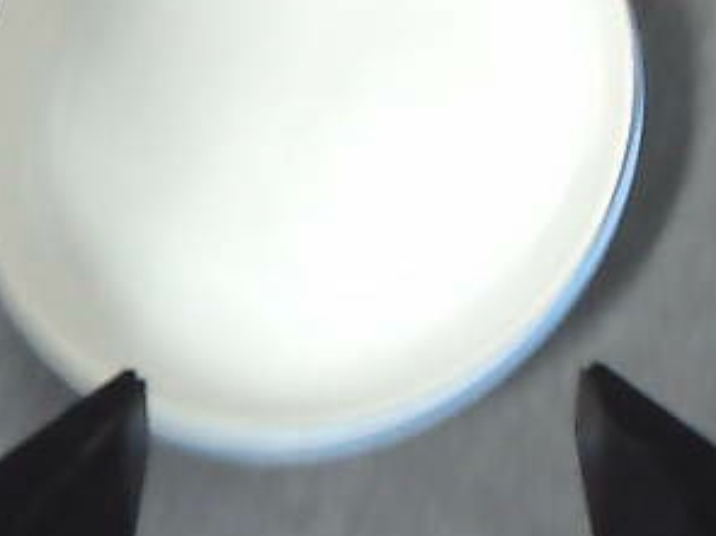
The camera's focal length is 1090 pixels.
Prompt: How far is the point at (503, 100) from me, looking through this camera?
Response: 31.6 centimetres

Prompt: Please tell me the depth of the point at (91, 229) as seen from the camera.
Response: 34.9 centimetres

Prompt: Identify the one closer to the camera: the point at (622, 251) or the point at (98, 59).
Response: the point at (622, 251)

